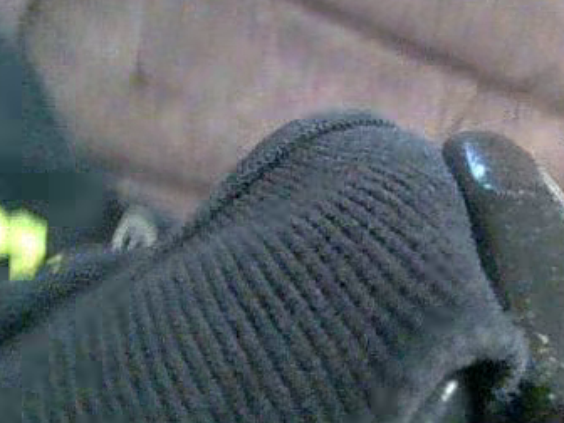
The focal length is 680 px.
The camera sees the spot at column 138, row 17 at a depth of eighty-eight centimetres.
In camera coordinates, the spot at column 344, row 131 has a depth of eight centimetres.
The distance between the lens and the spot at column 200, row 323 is six centimetres.
